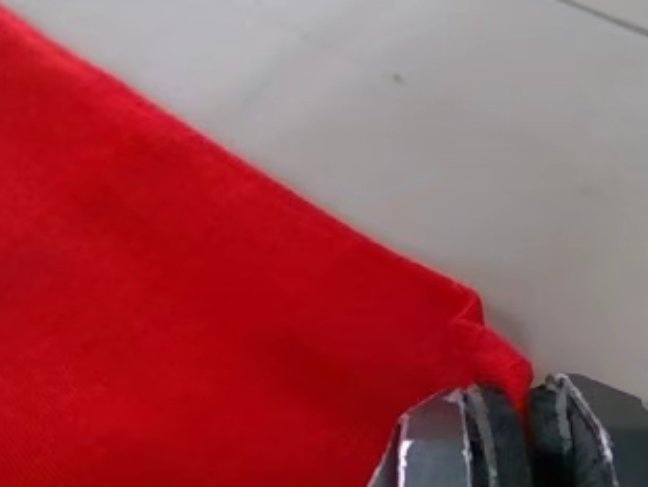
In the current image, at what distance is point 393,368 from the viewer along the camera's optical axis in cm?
10.7

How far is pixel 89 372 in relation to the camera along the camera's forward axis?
12.3cm

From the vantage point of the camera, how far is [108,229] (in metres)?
0.140

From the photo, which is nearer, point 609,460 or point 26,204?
point 609,460

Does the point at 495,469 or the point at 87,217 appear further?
the point at 87,217

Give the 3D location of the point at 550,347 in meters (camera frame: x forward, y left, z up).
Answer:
(0.107, -0.030, -0.014)

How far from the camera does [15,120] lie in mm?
161

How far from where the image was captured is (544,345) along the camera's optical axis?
10.8 centimetres

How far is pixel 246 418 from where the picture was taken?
0.366 feet

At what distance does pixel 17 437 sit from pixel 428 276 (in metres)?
0.061

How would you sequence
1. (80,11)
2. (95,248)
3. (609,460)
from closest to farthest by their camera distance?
(609,460)
(95,248)
(80,11)

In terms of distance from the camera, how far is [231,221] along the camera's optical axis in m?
0.131

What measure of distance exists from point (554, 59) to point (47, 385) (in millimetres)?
95

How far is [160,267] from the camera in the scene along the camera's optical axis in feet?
0.433

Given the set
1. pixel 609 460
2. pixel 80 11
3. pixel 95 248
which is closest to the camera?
pixel 609 460

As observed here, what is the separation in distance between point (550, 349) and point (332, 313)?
30 millimetres

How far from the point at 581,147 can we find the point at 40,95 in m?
0.099

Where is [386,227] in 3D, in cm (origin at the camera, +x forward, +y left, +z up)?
(12.7, -1.0, 0.2)

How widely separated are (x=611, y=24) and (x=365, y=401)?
0.081 metres

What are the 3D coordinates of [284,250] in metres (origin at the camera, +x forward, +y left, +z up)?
(0.124, 0.006, -0.001)

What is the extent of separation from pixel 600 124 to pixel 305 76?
2.16 inches

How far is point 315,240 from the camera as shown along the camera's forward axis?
12.3 cm

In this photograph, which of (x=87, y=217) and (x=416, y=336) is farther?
(x=87, y=217)
